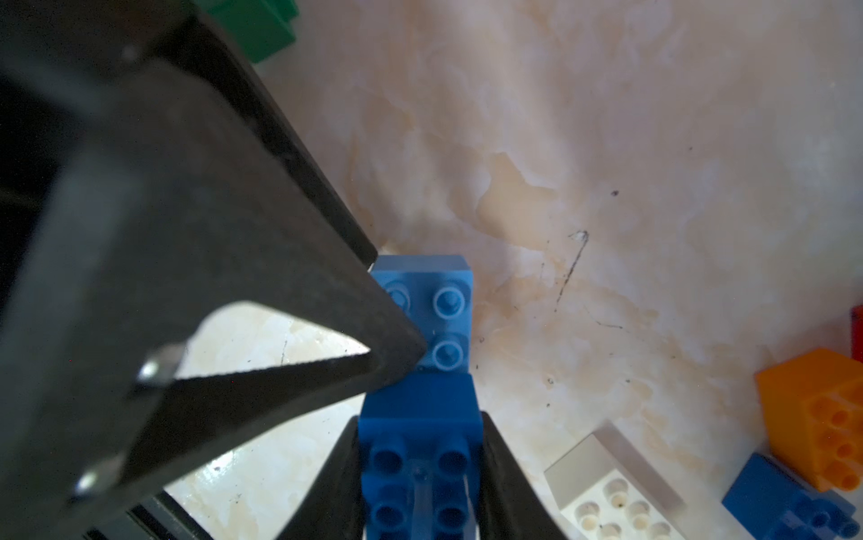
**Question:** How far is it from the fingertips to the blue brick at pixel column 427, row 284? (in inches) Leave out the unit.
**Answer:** 2

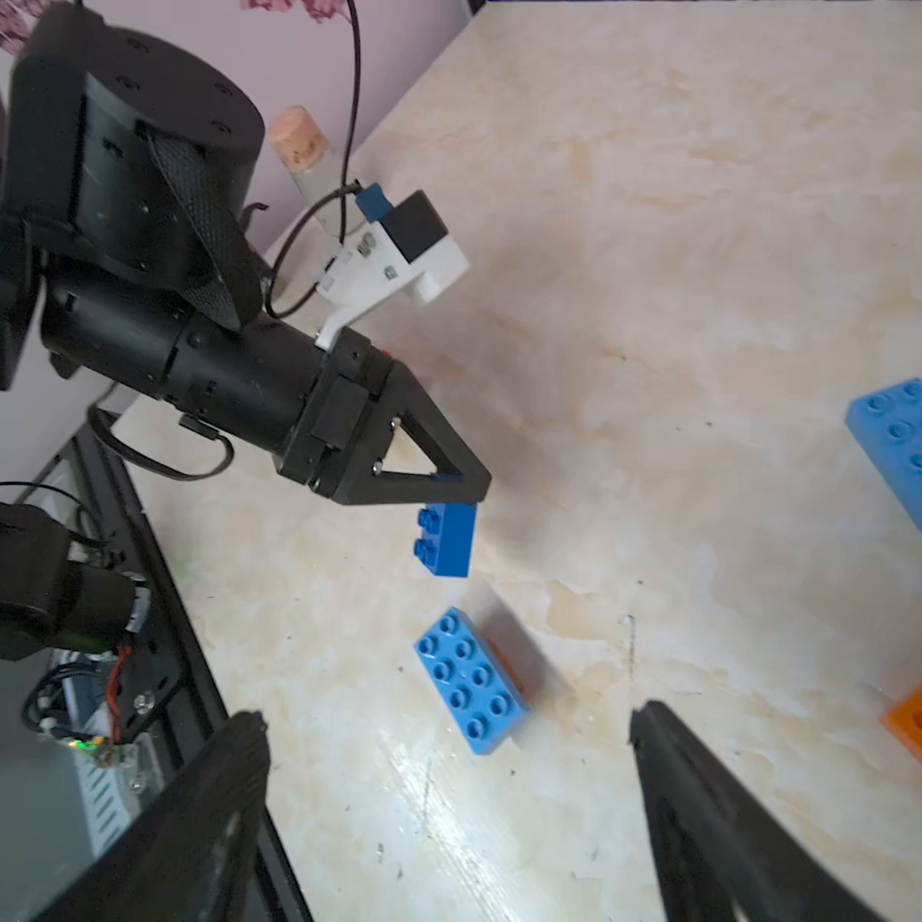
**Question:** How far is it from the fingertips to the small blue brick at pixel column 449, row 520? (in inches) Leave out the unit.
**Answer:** 7

